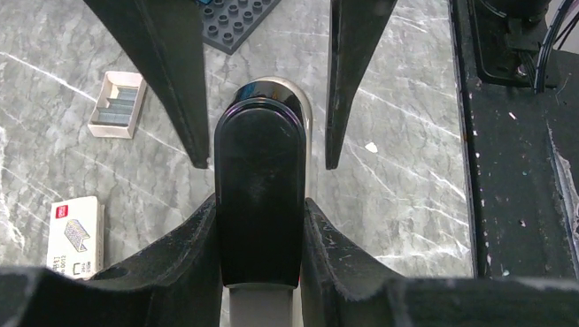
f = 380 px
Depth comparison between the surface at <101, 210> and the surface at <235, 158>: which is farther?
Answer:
My answer is the surface at <101, 210>.
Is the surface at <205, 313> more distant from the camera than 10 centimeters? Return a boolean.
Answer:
false
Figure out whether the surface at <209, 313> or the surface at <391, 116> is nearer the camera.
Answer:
Closer: the surface at <209, 313>
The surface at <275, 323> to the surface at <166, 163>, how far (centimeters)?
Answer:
It comes to 18.2 centimeters.
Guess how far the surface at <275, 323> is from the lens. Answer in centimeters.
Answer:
About 13.3 centimeters from the camera.
